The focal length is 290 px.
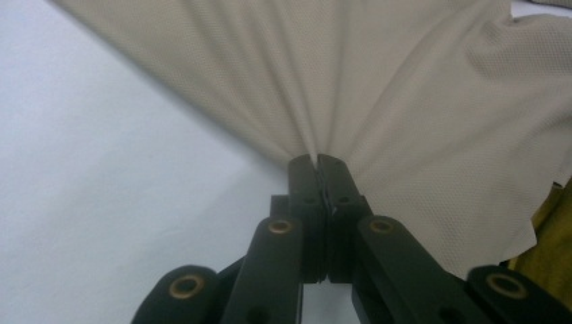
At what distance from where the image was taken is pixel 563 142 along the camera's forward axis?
0.151 metres

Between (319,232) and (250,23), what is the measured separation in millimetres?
104

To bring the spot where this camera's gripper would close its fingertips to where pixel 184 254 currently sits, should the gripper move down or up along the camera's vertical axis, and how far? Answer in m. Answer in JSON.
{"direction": "down", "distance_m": 0.029}

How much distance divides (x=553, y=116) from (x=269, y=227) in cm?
16.6

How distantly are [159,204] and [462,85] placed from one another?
159 mm

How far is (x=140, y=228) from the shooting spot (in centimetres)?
11.6

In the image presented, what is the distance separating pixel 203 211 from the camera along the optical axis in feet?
0.396

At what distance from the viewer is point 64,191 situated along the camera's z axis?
11.8 centimetres

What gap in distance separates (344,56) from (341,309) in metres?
0.112

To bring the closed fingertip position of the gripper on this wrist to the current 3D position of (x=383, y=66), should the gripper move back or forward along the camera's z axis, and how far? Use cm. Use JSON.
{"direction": "forward", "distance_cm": 3.3}

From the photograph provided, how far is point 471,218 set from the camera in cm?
11.6

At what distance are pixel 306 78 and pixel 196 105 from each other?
0.050 meters

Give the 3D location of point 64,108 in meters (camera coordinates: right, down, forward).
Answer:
(-0.098, -0.024, 0.128)

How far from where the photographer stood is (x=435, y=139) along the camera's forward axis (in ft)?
0.435

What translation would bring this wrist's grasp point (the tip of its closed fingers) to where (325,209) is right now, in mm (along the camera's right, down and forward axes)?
(2, 6, -31)

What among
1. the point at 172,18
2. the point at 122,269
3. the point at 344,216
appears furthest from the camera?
the point at 172,18

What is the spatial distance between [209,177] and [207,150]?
0.013 metres

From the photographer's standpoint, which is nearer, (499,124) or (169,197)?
(169,197)

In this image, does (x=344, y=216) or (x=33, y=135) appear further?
(x=33, y=135)

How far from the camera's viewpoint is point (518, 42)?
0.163m

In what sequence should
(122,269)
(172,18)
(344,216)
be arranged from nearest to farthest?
(344,216)
(122,269)
(172,18)

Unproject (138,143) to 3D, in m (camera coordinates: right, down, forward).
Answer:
(-0.064, -0.008, 0.126)

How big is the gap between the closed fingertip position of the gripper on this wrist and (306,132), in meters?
0.019

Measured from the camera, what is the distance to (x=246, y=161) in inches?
4.44

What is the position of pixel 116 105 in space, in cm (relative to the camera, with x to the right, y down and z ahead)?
(-7.6, -2.5, 13.1)

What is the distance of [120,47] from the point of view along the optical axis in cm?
12.5

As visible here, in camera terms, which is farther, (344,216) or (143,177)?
(143,177)
